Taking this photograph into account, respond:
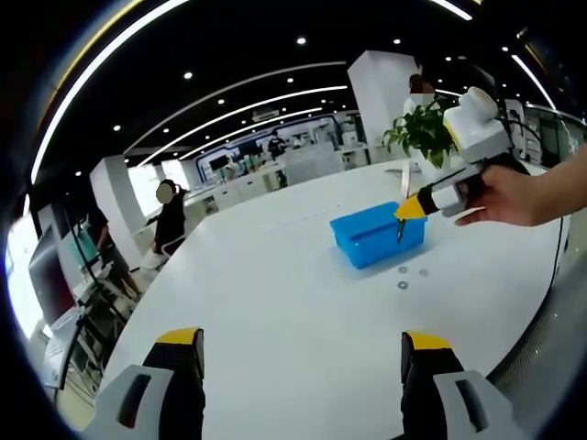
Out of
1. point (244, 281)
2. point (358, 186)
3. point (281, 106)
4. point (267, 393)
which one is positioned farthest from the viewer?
point (281, 106)

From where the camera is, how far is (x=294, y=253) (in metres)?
0.44

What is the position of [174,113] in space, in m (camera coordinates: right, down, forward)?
(-2.683, -2.589, 2.702)

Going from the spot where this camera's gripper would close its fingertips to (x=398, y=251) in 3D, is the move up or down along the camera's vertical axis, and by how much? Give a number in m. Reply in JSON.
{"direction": "up", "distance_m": 0.034}

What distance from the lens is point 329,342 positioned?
220 mm

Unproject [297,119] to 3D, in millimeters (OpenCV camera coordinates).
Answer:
(-188, -3266, 4621)

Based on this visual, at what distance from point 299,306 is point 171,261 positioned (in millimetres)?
608

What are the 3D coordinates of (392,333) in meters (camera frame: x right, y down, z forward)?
(0.109, 0.118, 0.202)

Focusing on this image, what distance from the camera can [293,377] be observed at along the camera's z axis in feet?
0.61

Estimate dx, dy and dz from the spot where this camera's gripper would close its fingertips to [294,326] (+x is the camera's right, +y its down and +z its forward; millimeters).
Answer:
(-17, 68, 142)

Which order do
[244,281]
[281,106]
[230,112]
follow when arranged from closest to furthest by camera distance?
[244,281], [230,112], [281,106]

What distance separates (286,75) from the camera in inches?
116.87

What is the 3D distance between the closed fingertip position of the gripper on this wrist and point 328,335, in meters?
0.14

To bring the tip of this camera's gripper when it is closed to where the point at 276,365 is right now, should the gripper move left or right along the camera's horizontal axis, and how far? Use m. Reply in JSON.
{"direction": "left", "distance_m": 0.039}

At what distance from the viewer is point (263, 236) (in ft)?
1.89

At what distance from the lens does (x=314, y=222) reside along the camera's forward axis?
56.5cm

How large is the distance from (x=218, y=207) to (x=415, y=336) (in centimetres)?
295.6

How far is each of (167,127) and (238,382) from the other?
510.2 cm

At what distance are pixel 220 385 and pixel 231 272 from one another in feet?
0.93

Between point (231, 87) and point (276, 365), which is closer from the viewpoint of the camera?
point (276, 365)

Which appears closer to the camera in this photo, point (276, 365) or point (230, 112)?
point (276, 365)

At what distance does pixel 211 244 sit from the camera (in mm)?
651

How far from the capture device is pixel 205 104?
3.10 metres

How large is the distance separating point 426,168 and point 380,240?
621mm

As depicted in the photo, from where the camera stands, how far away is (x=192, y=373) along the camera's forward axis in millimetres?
60

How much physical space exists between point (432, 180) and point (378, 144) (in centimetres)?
297.7
